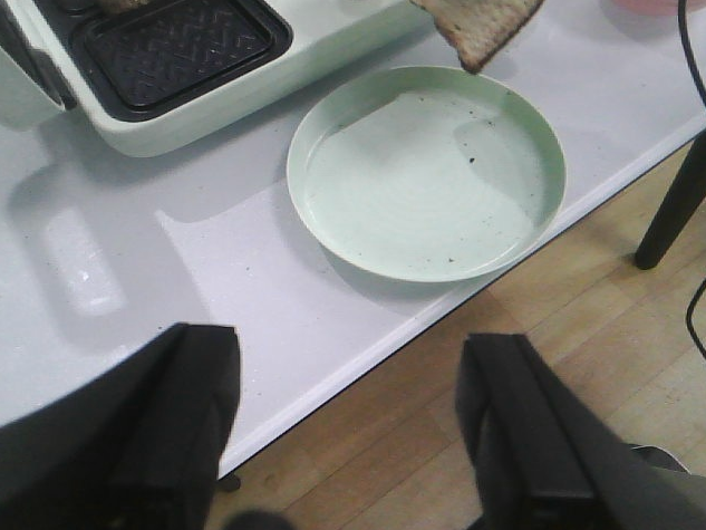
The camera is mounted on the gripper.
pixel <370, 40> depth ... 40cm
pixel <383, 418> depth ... 106cm
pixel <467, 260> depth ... 34cm
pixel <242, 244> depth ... 36cm
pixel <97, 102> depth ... 35cm
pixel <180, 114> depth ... 34cm
